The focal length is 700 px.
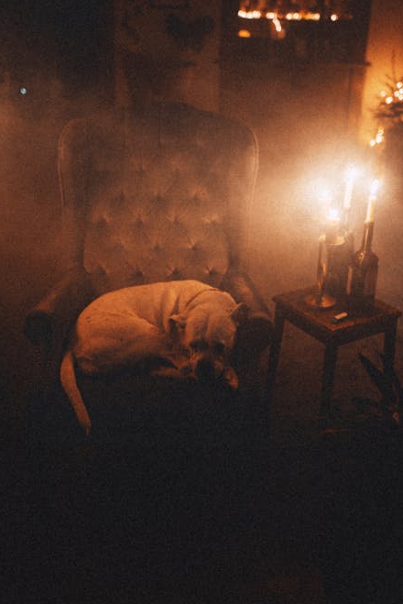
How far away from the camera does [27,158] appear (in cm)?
406

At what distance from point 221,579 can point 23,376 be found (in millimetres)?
1524

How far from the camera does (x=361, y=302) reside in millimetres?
2604

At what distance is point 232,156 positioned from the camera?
2.70m

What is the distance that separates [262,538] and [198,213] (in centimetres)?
119

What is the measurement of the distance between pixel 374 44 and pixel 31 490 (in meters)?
3.69

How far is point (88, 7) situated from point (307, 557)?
3.32 m

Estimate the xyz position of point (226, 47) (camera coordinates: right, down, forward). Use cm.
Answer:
(16, -165, 441)

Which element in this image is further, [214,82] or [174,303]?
[214,82]

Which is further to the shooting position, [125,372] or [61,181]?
[61,181]

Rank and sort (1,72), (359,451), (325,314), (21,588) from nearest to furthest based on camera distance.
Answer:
(359,451)
(21,588)
(325,314)
(1,72)

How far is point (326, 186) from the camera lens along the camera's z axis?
2.60m

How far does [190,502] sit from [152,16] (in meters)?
3.04

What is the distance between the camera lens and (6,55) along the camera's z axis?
3.98 meters

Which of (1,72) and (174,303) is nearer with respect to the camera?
(174,303)

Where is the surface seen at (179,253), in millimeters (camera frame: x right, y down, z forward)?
(-88, -194, 2746)

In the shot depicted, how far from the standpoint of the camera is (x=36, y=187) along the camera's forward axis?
408cm

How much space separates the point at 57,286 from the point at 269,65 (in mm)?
2681

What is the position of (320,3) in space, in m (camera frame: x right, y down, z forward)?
(0.79, -1.98, 4.47)

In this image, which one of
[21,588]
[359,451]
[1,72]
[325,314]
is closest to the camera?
[359,451]

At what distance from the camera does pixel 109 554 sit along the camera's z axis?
2.20 metres

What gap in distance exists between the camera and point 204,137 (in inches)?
107

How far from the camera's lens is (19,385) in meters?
3.22
